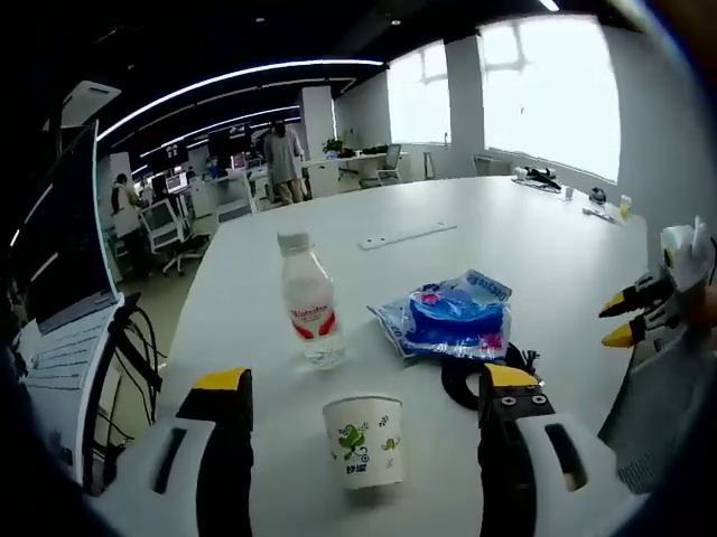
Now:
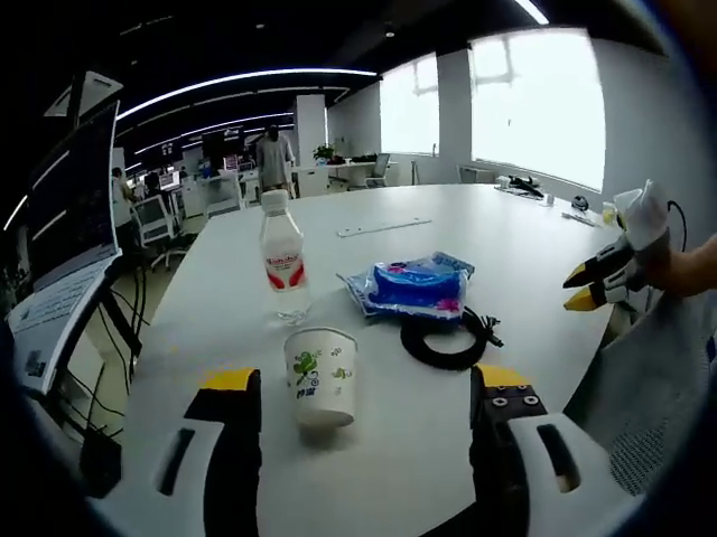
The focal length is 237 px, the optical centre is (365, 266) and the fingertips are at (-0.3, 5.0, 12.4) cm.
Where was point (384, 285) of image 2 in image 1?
[422, 321]
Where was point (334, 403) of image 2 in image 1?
[386, 476]
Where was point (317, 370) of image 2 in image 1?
[366, 446]
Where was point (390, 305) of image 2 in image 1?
[430, 345]
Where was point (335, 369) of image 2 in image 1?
[384, 441]
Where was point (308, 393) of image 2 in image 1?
[359, 469]
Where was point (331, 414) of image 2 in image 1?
[382, 485]
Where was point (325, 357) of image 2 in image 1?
[372, 429]
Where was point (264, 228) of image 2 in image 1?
[285, 269]
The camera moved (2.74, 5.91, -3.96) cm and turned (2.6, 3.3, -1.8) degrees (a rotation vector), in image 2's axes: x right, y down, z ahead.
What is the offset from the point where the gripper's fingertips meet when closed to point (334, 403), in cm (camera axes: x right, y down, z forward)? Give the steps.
Same point in image 1: (386, 476)
Lens distortion: too large to triangulate
Depth by eye ≈ 15.8 cm
Right of the camera ≈ -2.4 cm
Down from the camera ≈ 10.5 cm
Offset = (right, down, depth) - fingertips = (-2.4, 10.5, 15.8) - (-0.3, 5.0, 12.4) = (-2.1, 5.5, 3.4) cm
Between the fingers? no
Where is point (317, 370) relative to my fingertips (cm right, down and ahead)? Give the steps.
Same point in image 1: (366, 446)
Lens distortion: too large to triangulate
Depth by eye ≈ 17.6 cm
Right of the camera ≈ -3.9 cm
Down from the camera ≈ 8.5 cm
Offset = (right, down, depth) - fingertips = (-3.9, 8.5, 17.6) - (-0.3, 5.0, 12.4) = (-3.6, 3.5, 5.2) cm
Between the fingers? no
